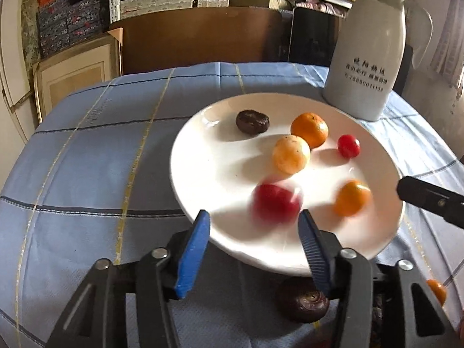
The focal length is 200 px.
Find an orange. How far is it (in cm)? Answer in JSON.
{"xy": [308, 126], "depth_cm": 23.0}
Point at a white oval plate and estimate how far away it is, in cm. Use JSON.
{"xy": [216, 163], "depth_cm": 22.0}
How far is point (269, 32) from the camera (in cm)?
90.6
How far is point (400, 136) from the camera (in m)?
0.334
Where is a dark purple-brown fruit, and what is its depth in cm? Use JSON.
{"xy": [299, 302], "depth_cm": 11.4}
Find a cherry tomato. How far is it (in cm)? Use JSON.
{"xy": [349, 147], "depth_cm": 23.7}
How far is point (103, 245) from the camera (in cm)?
14.2
